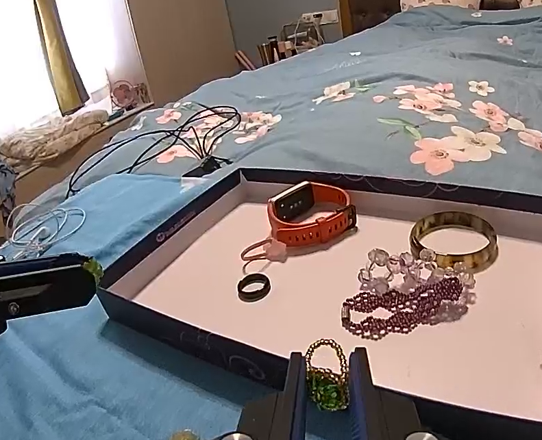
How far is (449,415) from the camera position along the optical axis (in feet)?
0.464

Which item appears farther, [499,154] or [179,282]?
[499,154]

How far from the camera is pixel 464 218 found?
0.940 feet

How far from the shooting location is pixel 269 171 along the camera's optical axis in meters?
0.385

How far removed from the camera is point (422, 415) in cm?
15.0

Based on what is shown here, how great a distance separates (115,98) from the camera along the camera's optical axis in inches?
99.40

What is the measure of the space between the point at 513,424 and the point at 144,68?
2.634 metres

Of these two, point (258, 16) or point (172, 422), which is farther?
point (258, 16)

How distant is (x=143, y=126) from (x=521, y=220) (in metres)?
1.078

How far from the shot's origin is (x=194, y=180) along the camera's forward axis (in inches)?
18.82

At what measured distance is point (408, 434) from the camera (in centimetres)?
7.4

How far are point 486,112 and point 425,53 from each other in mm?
483

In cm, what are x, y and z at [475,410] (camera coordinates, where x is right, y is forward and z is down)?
(7.5, 13.2, 7.1)

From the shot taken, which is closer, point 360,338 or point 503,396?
point 503,396

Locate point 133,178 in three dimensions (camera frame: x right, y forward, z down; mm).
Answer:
(-186, 548, -58)

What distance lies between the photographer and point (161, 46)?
8.048 ft

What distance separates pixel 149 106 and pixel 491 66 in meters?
2.036
